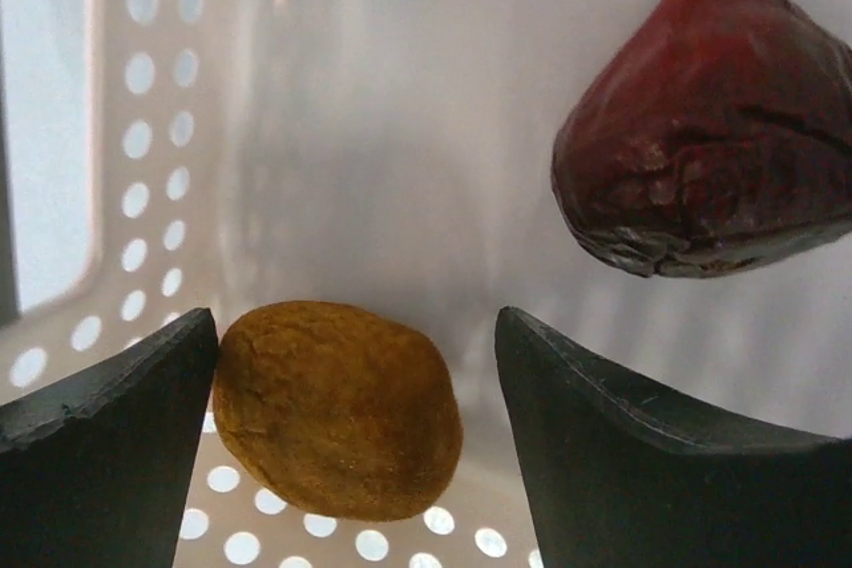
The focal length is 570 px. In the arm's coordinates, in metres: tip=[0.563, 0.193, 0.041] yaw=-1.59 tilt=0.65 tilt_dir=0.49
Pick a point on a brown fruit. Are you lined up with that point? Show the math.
Brown fruit: at (334, 407)
Spot straight below the gripper: (354, 316)
Error right in the picture ≈ 0.003 m
Error up in the picture ≈ -0.014 m
Picture right, in the arm's axes = (cos(yaw), sin(yaw)) = (cos(-1.59), sin(-1.59)) = (-0.019, -1.000)
Picture up, in the arm's axes = (-sin(yaw), cos(yaw)) = (1.000, -0.019)
Move = error right × picture right + error up × picture up = 0.003 × (-0.019, -1.000) + (-0.014) × (1.000, -0.019) = (-0.014, -0.003) m
Target = tip + move = (0.563, 0.193) + (-0.014, -0.003) = (0.549, 0.190) m
Length of the move = √((-0.014)² + (-0.003)²) = 0.014 m
Lined up (within 0.02 m)? 0.014 < 0.02, so yes
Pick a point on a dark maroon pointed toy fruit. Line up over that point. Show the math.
Dark maroon pointed toy fruit: at (726, 149)
Spot straight below the gripper: (354, 316)
Error right in the picture ≈ 0.069 m
Error up in the picture ≈ 0.051 m
Picture right, in the arm's axes = (cos(yaw), sin(yaw)) = (cos(-1.59), sin(-1.59)) = (-0.019, -1.000)
Picture up, in the arm's axes = (-sin(yaw), cos(yaw)) = (1.000, -0.019)
Move = error right × picture right + error up × picture up = 0.069 × (-0.019, -1.000) + 0.051 × (1.000, -0.019) = (0.050, -0.070) m
Target = tip + move = (0.563, 0.193) + (0.050, -0.070) = (0.613, 0.123) m
Length of the move = √(0.050² + (-0.070)²) = 0.086 m
Lined up before moving (within 0.02 m)? 0.086 ≥ 0.02, so no
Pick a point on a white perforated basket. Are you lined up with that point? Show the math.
White perforated basket: at (342, 72)
Spot straight below the gripper: (354, 316)
Error right in the picture ≈ -0.008 m
Error up in the picture ≈ 0.060 m
Picture right, in the arm's axes = (cos(yaw), sin(yaw)) = (cos(-1.59), sin(-1.59)) = (-0.019, -1.000)
Picture up, in the arm's axes = (-sin(yaw), cos(yaw)) = (1.000, -0.019)
Move = error right × picture right + error up × picture up = -0.008 × (-0.019, -1.000) + 0.060 × (1.000, -0.019) = (0.060, 0.007) m
Target = tip + move = (0.563, 0.193) + (0.060, 0.007) = (0.623, 0.200) m
Length of the move = √(0.060² + 0.007²) = 0.060 m
Lined up (within 0.02 m)? 0.060 ≥ 0.02, so no
